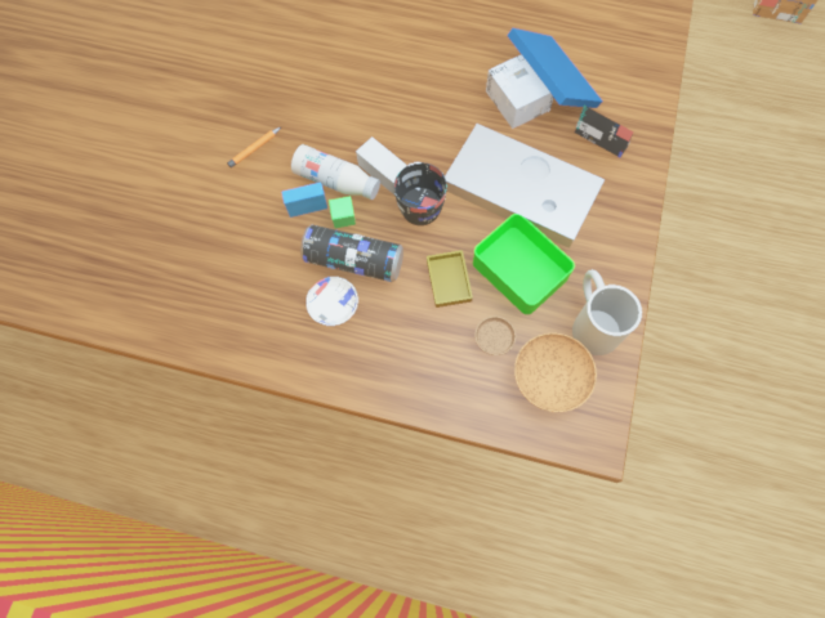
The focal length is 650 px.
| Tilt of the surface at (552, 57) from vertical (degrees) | 53 |
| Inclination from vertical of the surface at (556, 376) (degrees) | 90 |
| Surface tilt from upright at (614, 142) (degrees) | 0 |
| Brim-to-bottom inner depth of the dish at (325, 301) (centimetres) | 1.0 |
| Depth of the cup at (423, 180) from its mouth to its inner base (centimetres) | 5.7 |
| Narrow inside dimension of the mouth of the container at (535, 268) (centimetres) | 8.5 |
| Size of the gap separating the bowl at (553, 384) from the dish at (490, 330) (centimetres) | 1.8 |
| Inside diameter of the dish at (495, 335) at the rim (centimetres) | 5.1 |
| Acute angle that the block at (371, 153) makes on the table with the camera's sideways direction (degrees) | 44 |
